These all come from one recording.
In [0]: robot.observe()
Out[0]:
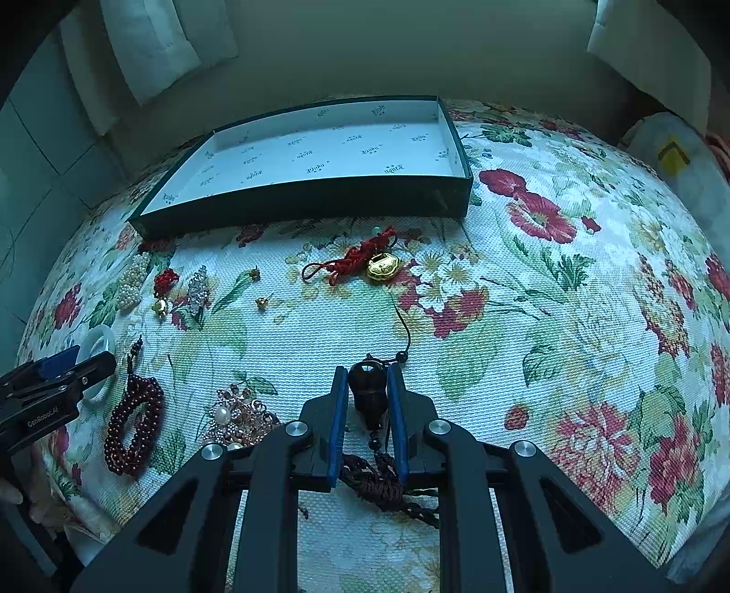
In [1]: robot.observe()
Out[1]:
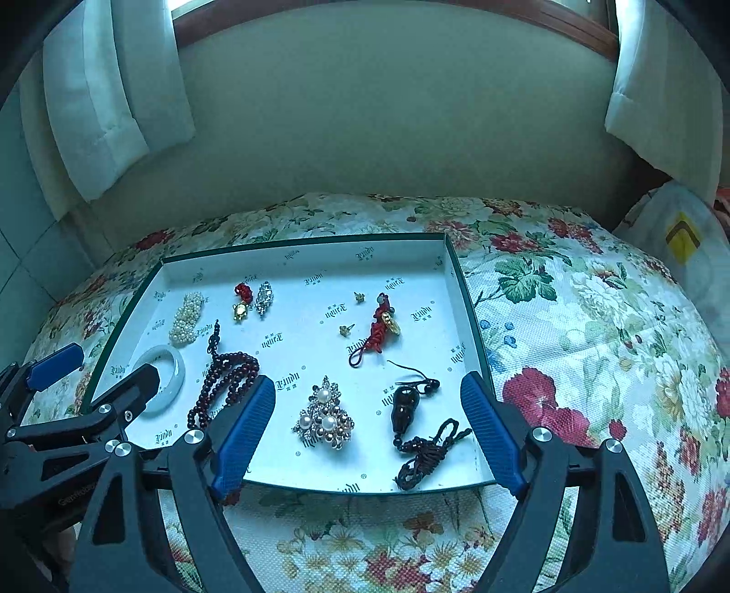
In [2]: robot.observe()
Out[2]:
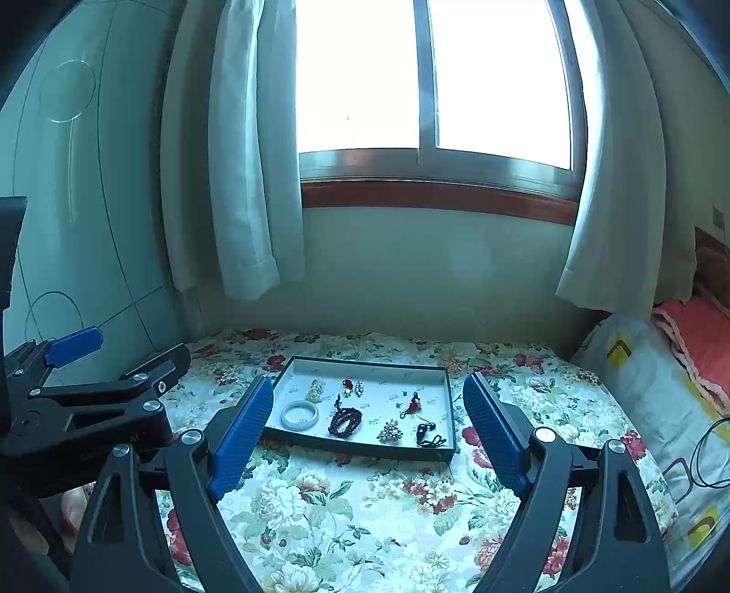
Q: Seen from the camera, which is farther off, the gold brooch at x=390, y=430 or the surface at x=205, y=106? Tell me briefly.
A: It would be the surface at x=205, y=106.
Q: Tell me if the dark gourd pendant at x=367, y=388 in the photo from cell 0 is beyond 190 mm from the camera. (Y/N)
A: N.
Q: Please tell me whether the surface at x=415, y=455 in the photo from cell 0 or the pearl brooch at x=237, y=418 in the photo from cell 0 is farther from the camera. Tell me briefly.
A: I think the pearl brooch at x=237, y=418 in the photo from cell 0.
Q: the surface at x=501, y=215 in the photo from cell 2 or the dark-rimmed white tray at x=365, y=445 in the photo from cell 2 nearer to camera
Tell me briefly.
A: Pretty sure it's the dark-rimmed white tray at x=365, y=445 in the photo from cell 2.
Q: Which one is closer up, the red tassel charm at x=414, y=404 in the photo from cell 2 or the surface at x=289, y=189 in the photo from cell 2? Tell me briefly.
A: The red tassel charm at x=414, y=404 in the photo from cell 2 is nearer the lens.
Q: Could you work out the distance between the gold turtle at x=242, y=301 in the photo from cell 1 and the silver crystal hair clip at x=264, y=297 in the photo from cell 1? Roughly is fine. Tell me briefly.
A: The distance is about 24 mm.
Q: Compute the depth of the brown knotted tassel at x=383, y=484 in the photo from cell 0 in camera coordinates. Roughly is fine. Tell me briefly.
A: The brown knotted tassel at x=383, y=484 in the photo from cell 0 sits about 99 mm away.
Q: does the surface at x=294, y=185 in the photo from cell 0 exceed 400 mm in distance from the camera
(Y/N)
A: N.
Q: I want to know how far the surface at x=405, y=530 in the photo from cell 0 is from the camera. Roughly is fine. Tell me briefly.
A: Around 92 mm.
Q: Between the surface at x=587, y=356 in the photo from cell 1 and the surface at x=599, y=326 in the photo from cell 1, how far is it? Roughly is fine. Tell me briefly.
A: ~46 mm
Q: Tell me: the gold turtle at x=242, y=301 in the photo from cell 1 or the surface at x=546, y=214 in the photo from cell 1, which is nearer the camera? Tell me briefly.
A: The gold turtle at x=242, y=301 in the photo from cell 1 is closest.
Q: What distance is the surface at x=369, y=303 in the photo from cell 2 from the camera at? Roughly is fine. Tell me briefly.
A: That's 791 mm.
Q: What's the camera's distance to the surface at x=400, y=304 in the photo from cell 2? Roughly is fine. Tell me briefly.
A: It's about 783 mm away.
